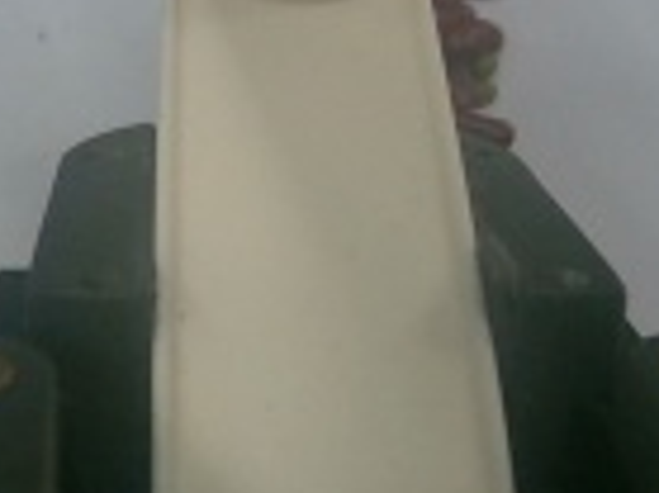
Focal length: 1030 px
[request] Estimate the camera's range to the point at (590, 154). Give it in inches. A rough figure will do.
[reply] 8
[request] What is the direct line distance between the point at (632, 154) and the point at (320, 92)? Give it in inches. A rough figure will do.
[reply] 5
[request] What's the camera depth reading for the point at (604, 395)? Give it in inches. A rough figure will do.
[reply] 3
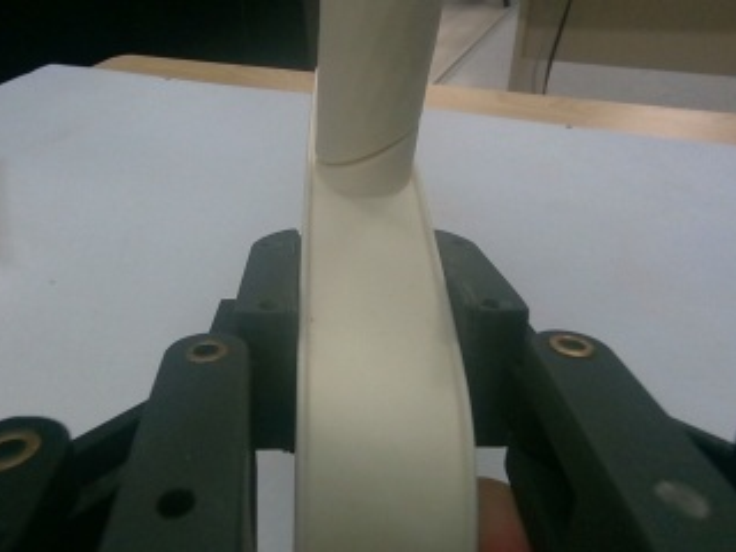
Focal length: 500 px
[request] Estimate the camera's range to the point at (355, 295). Give it in inches. A rough figure will do.
[reply] 3
[request] What is the direct line distance between the point at (550, 336) and the point at (196, 210)? Give it in inches. A rough figure will do.
[reply] 11
[request] What's the camera depth reading for the point at (201, 31)? Give it in inches. A rough figure will do.
[reply] 50
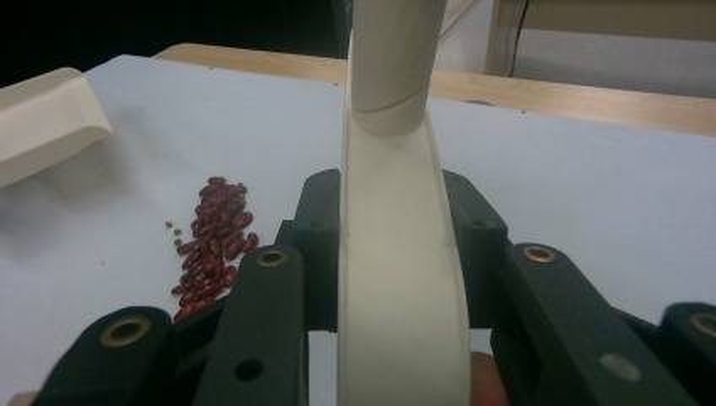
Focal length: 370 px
[request] Estimate the camera's range to the point at (93, 163). Give it in inches. A rough figure will do.
[reply] 14
[request] What is the direct line distance between the point at (664, 335) and the point at (493, 78)? Give it in inches. A rough figure will do.
[reply] 16
[request] What's the camera depth reading for the point at (328, 195)? Give it in inches. A rough figure will do.
[reply] 4
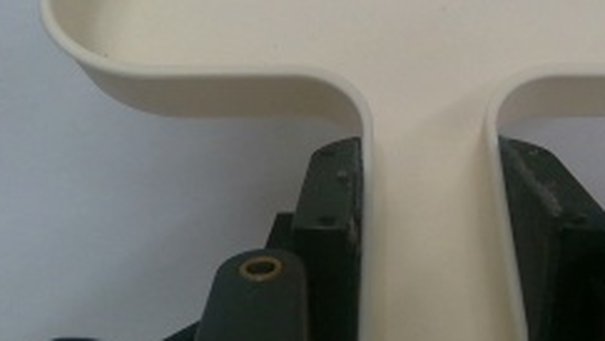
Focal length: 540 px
[request] Estimate the camera's range to the point at (8, 212). Give it in inches. A rough figure will do.
[reply] 8
[request] What is the direct line distance between the point at (327, 60) and the point at (192, 230)? Give it in inches. A rough figure will do.
[reply] 3
[request] What's the camera depth reading for the point at (327, 60)? Give it in inches. A rough figure will do.
[reply] 5
